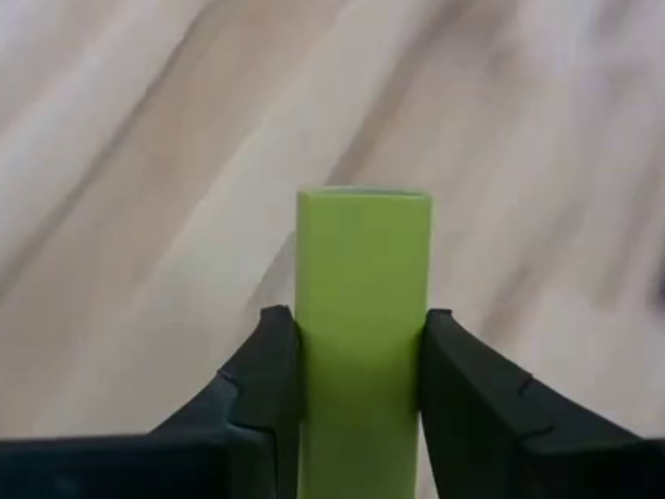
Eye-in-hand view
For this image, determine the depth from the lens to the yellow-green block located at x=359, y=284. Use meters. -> 0.094
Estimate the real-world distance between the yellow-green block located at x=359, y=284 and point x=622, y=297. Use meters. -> 0.263
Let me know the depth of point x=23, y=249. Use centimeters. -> 22.2
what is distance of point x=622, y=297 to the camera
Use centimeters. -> 30.1
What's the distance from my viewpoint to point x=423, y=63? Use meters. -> 0.296
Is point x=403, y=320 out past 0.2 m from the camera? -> no
